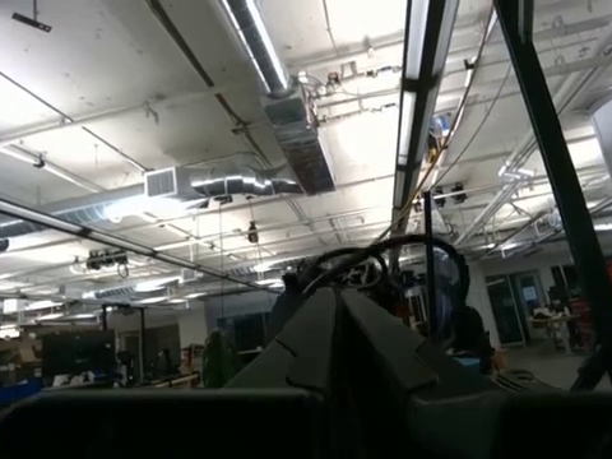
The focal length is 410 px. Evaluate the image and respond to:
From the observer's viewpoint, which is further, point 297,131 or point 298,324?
point 297,131

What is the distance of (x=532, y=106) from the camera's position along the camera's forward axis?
784mm

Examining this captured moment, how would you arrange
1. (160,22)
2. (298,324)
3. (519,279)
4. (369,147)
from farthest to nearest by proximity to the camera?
(519,279)
(369,147)
(160,22)
(298,324)

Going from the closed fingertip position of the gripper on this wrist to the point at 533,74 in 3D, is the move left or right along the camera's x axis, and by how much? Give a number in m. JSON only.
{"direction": "right", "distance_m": 0.425}

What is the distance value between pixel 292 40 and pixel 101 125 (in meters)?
1.567

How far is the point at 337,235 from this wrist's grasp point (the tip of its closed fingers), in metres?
5.228

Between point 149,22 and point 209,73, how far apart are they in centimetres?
50.6

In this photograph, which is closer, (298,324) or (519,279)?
(298,324)

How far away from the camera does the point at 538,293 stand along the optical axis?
453.5cm

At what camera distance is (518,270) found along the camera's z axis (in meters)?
4.628

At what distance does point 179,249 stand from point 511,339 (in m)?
3.957

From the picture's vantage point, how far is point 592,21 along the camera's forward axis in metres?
2.633

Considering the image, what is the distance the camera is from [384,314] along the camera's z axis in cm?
8.7

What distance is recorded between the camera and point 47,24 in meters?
2.198

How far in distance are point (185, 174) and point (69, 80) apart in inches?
44.85

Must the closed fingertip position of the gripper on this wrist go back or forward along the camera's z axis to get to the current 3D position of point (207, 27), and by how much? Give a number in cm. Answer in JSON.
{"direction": "forward", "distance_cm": 227.4}

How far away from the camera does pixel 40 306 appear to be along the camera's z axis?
196.88 inches

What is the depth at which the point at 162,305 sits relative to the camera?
512.7 centimetres

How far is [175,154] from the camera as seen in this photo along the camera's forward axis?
351.6 cm

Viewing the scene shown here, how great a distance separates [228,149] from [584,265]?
3.174 meters

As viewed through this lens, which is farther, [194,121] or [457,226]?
[457,226]

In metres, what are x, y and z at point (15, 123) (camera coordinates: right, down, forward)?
(-2.040, -0.748, 2.851)

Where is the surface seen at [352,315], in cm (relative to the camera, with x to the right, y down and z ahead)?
(1.0, 1.8, 8.8)

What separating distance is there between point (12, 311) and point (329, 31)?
16.056 feet

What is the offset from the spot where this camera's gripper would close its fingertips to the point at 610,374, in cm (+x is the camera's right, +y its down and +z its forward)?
(47.8, 21.2, 55.0)

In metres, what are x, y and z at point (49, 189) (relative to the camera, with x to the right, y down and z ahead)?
(-2.322, -0.362, 3.672)

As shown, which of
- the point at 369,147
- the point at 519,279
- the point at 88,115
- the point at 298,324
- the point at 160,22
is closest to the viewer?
the point at 298,324
